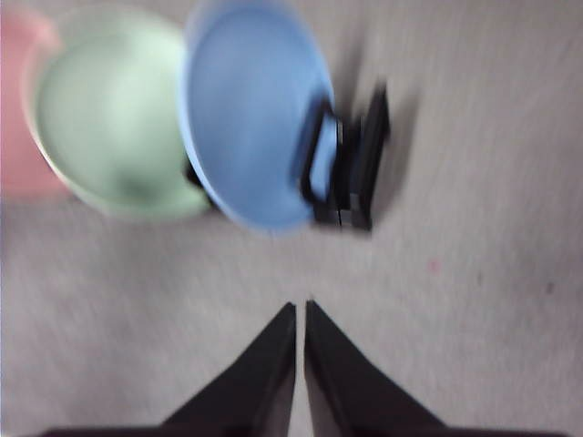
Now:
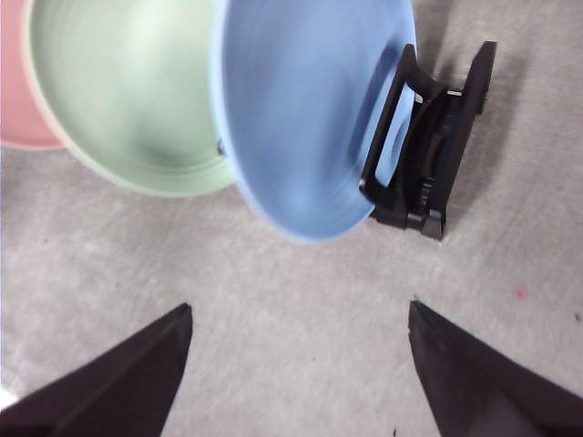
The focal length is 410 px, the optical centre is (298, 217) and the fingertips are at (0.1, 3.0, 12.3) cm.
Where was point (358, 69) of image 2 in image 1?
[290, 115]
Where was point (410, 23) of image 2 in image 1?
[325, 77]
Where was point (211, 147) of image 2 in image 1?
[181, 178]
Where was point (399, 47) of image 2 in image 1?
[319, 95]
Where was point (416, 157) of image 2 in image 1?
[342, 169]
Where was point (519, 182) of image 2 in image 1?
[422, 184]
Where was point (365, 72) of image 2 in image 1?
[296, 116]
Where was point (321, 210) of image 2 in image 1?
[269, 208]
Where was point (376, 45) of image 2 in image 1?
[301, 95]
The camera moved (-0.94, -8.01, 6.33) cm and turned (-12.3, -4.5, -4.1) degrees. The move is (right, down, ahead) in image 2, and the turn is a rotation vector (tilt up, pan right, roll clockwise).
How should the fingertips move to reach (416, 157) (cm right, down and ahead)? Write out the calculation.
Match in image 1: (342, 169)
Lens distortion: small
Without the rotation = (342, 169) rotated by (12.3, 4.5, 4.1) degrees = (385, 80)
Parallax in y = 80 − 157 = -77 px
Pixels from centre = 80 − 217 = -137 px
Depth = (focal length × move down − pixels from centre × move ahead) / parallax = (410 × (-8.01) − (-137) × 6.33) / (-77) = (-3284.1 − (-867.21)) / (-77) = -2416.89 / (-77) = 31.4 cm
Right of the camera = (x − centre x) × depth / focal length = (416 − 298) × 31.4 / 410 = 9.0 cm
Down from the camera = (y − centre y) × depth / focal length = (157 − 217) × 31.4 / 410 = -4.6 cm
Offset = (right, down, depth) − fingertips = (9.0, -4.6, 31.4) − (0.1, 3.0, 12.3) = (8.9, -7.6, 19.1) cm
Between the fingers? no
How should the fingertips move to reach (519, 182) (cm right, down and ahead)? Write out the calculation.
Match in image 1: (422, 184)
Lens distortion: small
Without the rotation = (422, 184) rotated by (12.3, 4.5, 4.1) degrees = (469, 101)
Parallax in y = 101 − 182 = -81 px
Pixels from centre = 101 − 217 = -116 px
Depth = (focal length × move down − pixels from centre × move ahead) / parallax = (410 × (-8.01) − (-116) × 6.33) / (-81) = (-3284.1 − (-734.28)) / (-81) = -2549.82 / (-81) = 31.5 cm
Right of the camera ≈ 16.8 cm
Down from the camera ≈ -2.7 cm
Offset = (right, down, depth) − fingertips = (16.8, -2.7, 31.5) − (0.1, 3.0, 12.3) = (16.7, -5.7, 19.2) cm
Between the fingers? no
